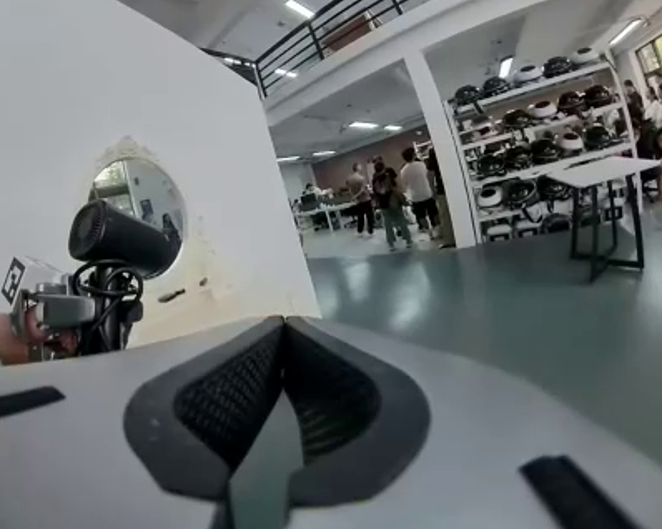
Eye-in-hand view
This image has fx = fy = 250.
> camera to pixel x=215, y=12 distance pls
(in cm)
320.7
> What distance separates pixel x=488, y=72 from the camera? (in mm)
3345
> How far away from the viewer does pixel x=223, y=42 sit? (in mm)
4225
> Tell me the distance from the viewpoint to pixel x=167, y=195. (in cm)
103.2
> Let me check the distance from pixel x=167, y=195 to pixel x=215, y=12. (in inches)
219.8
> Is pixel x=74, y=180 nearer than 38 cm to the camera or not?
no
